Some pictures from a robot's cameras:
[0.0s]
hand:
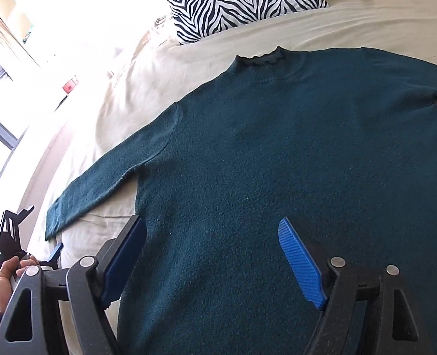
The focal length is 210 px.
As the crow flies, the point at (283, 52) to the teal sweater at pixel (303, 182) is 30 cm.
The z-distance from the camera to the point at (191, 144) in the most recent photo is 34 cm.
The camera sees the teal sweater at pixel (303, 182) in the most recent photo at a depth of 23 cm.
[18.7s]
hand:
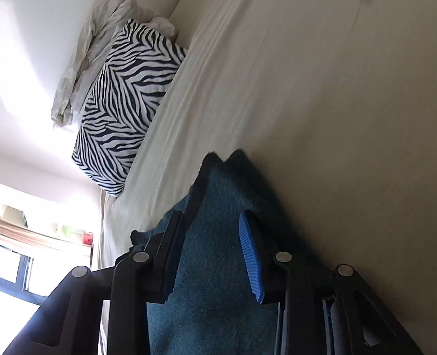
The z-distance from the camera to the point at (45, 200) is 163 cm.
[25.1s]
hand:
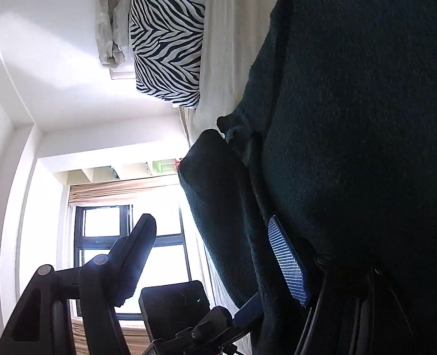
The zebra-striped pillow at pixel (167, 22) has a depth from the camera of 45 cm.
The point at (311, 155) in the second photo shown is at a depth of 11 cm.
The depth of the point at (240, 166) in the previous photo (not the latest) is 15 cm.
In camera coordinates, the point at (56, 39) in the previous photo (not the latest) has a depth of 102 cm.
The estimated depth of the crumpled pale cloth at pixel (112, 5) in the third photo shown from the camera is 50 cm.
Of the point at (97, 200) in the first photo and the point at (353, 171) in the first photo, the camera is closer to the point at (353, 171) in the first photo.
